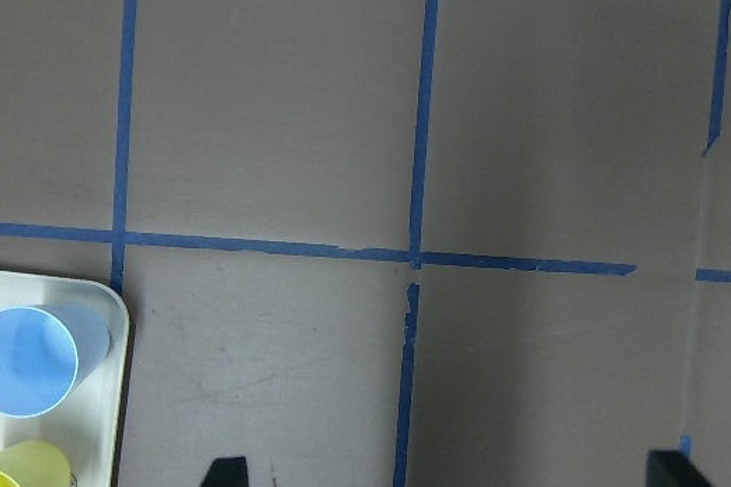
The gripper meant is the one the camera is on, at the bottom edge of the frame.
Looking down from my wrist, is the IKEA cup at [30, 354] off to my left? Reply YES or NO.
YES
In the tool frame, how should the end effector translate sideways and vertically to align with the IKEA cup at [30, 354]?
left by 0.277 m / down by 0.063 m
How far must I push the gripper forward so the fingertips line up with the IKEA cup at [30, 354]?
0.305 m
